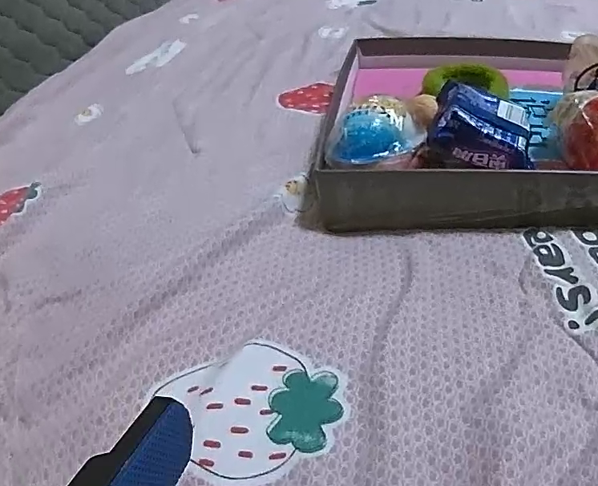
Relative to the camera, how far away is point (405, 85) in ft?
1.301

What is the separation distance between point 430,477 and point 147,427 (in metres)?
0.095

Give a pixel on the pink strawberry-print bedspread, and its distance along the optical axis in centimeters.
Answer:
[329,317], 21.2 centimeters

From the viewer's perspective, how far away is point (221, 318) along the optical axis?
215mm

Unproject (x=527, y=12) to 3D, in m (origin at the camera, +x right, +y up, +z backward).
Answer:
(0.271, 0.294, -0.523)

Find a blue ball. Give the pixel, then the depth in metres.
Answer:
[371,135], 0.258 metres

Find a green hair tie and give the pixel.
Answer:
[463,74]

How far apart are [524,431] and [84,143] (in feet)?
1.235

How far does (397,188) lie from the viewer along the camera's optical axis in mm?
253

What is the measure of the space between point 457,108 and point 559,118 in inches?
2.58

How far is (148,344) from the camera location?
206 mm

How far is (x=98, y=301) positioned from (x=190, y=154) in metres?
0.144

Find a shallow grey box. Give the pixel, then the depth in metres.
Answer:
(538,200), 0.241 metres

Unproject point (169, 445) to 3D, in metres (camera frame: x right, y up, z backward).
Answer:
(-0.032, -0.046, -0.107)

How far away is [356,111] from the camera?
0.266 m

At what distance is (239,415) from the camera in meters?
0.174

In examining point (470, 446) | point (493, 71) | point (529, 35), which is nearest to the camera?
point (470, 446)

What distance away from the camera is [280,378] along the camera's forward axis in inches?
7.35

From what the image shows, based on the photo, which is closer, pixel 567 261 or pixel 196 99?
pixel 567 261

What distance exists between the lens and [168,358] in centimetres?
19.8

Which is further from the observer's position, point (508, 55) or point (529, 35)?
point (529, 35)
